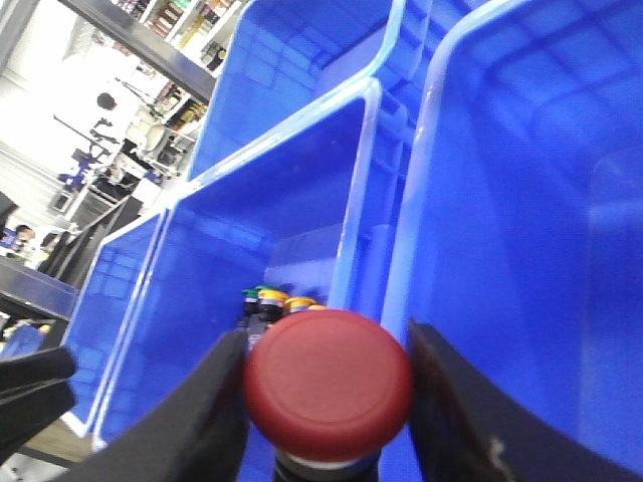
The range from the camera to the point at (263, 398) is 91 mm.
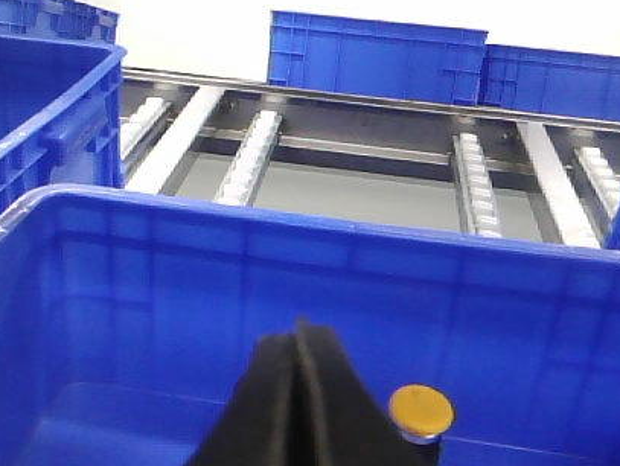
The range from the camera to the point at (512, 113) is 1108 mm.
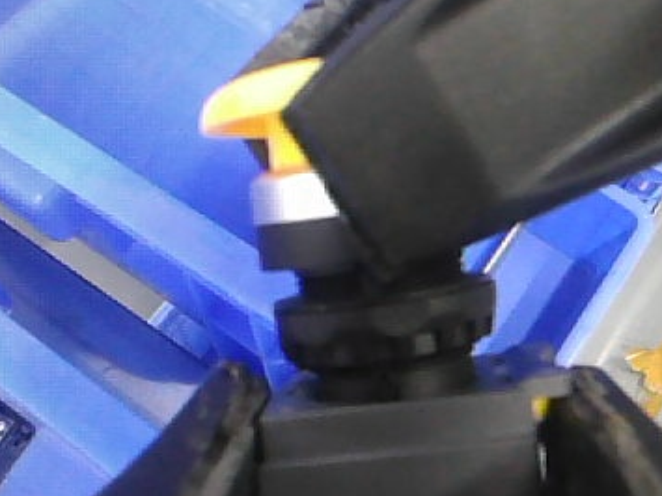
The range from the camera to the point at (560, 51) is 107 mm.
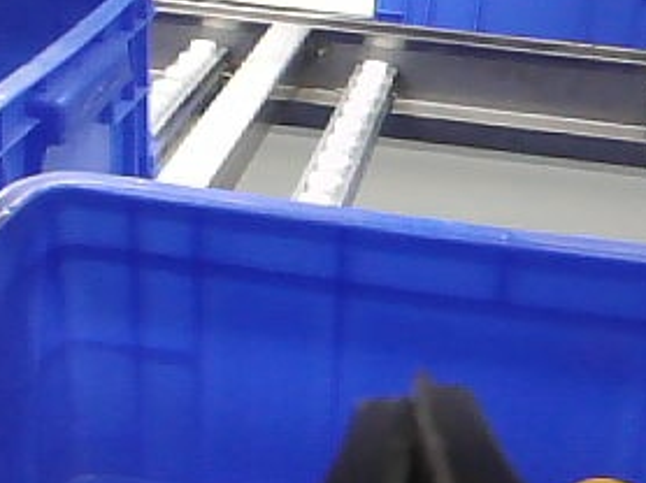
The range from the camera to the point at (96, 152) is 713 mm.
